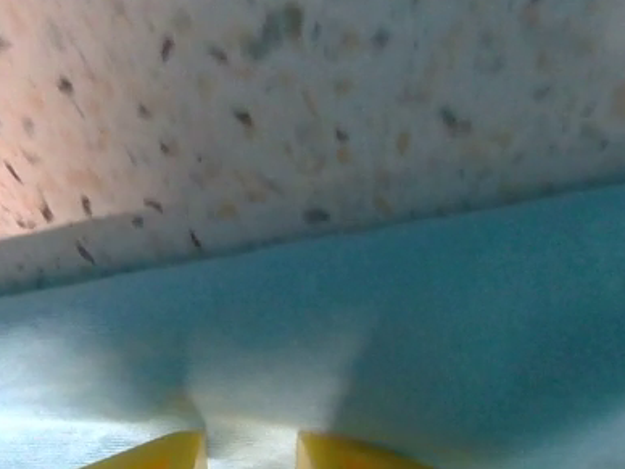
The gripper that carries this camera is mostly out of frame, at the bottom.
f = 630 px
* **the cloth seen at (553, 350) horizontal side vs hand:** right
